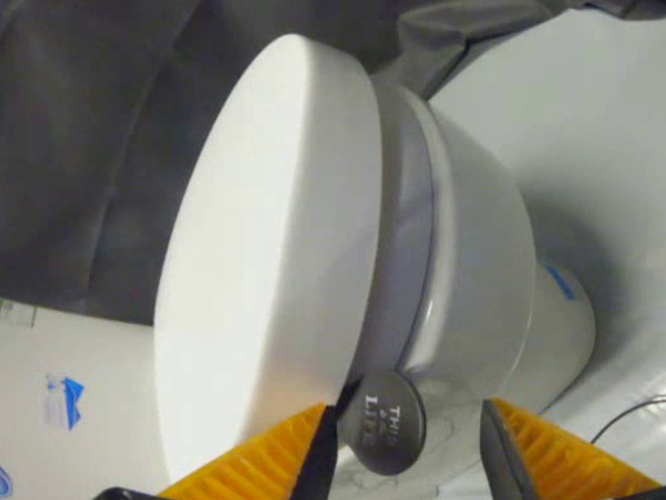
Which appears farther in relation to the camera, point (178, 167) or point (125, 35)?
point (178, 167)

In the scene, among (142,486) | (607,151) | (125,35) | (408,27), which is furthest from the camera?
(408,27)

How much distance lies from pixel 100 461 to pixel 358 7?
103.7 centimetres

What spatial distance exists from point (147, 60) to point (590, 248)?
0.93 m

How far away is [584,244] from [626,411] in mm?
271

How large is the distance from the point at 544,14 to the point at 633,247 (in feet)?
2.20

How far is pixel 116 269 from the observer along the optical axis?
1035 mm

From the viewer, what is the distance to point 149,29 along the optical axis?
695mm

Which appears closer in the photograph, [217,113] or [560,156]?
[560,156]

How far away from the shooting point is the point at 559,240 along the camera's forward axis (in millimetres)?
532

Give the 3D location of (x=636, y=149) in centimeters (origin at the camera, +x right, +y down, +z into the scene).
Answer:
(43.0, -17.0, 46.5)

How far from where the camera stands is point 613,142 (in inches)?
19.63

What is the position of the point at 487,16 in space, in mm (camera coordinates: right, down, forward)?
(325, -621, 761)

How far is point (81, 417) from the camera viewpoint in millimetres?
404

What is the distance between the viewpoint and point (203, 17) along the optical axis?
2.378 ft

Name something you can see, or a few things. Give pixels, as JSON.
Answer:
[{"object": "tank", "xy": [49, 406]}, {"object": "seat ring", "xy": [411, 200]}]

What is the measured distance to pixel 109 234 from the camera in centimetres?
96.2

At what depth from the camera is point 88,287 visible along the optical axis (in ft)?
3.34
